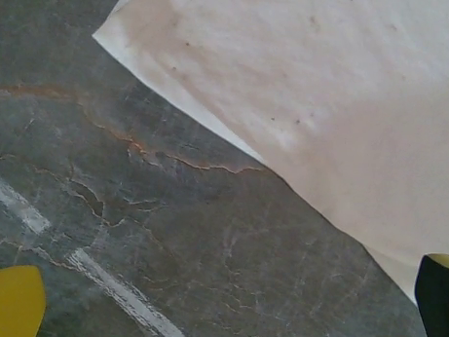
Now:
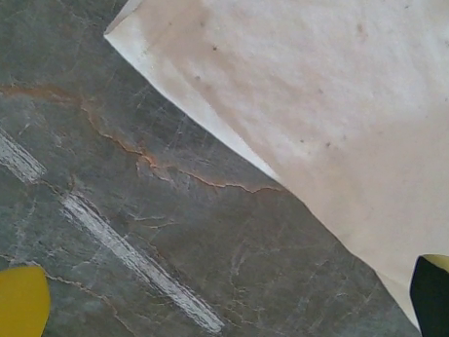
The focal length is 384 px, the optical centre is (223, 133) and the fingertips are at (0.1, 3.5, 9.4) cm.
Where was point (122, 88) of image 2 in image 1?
[111, 84]
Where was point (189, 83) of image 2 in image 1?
[167, 73]
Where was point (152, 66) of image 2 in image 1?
[134, 59]
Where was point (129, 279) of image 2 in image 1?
[127, 263]
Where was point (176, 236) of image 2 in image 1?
[169, 218]
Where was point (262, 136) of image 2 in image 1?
[236, 116]
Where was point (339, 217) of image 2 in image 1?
[320, 192]
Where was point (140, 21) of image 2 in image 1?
[121, 21]
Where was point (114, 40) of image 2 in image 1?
[100, 38]
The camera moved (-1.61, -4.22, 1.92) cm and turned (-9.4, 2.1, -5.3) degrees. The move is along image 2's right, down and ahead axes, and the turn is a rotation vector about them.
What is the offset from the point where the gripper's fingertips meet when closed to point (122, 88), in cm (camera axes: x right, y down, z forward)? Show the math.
Same point in image 1: (111, 84)
Lens distortion: small
Corrected for the turn = (111, 84) rotated by (9.4, -2.1, 5.3) degrees = (99, 6)
Parallax in y = 6 − 88 = -82 px
Pixels from centre = 6 − 133 = -127 px
Depth = (focal length × move down − pixels from centre × move ahead) ÷ parallax = (384 × (-4.22) − (-127) × 1.92) ÷ (-82) = (-1620.48 − (-243.84)) ÷ (-82) = -1376.64 ÷ (-82) = 16.8 cm
Right of the camera = (x − centre x) × depth ÷ focal length = (122 − 223) × 16.8 ÷ 384 = -4.4 cm
Down from the camera = (y − centre y) × depth ÷ focal length = (88 − 133) × 16.8 ÷ 384 = -2.0 cm
From the fingertips = (right, down, depth) − fingertips = (-4.4, -2.0, 16.8) − (0.1, 3.5, 9.4) = (-4.5, -5.5, 7.4) cm
Is that point where the fingertips would close? no
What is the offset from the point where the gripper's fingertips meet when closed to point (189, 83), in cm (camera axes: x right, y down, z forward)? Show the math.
Same point in image 1: (167, 73)
Lens distortion: small
Corrected for the turn = (167, 73) rotated by (9.4, -2.1, 5.3) degrees = (159, 0)
Parallax in y = 0 − 83 = -83 px
Pixels from centre = 0 − 133 = -133 px
Depth = (focal length × move down − pixels from centre × move ahead) ÷ parallax = (384 × (-4.22) − (-133) × 1.92) ÷ (-83) = (-1620.48 − (-255.36)) ÷ (-83) = -1365.12 ÷ (-83) = 16.4 cm
Right of the camera = (x − centre x) × depth ÷ focal length = (189 − 223) × 16.4 ÷ 384 = -1.5 cm
Down from the camera = (y − centre y) × depth ÷ focal length = (83 − 133) × 16.4 ÷ 384 = -2.1 cm
From the fingertips = (right, down, depth) − fingertips = (-1.5, -2.1, 16.4) − (0.1, 3.5, 9.4) = (-1.6, -5.6, 7.0) cm
Is that point where the fingertips would close? no
